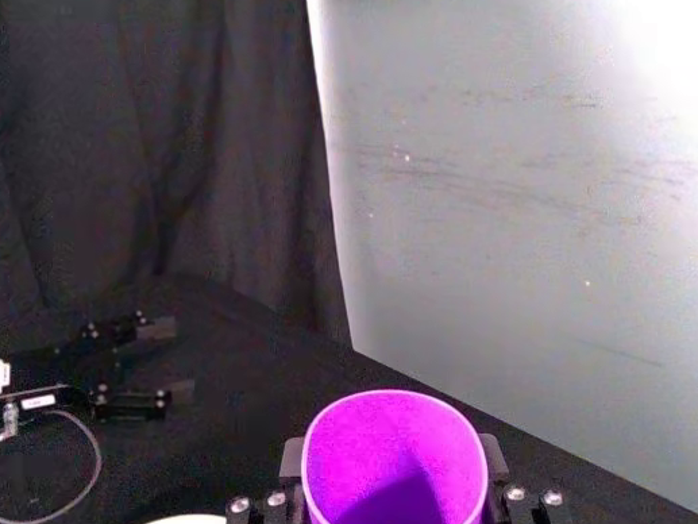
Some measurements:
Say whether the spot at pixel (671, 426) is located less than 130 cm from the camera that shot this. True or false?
true
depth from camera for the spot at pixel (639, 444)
0.731 m
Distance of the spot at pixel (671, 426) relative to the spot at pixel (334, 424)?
0.705 m
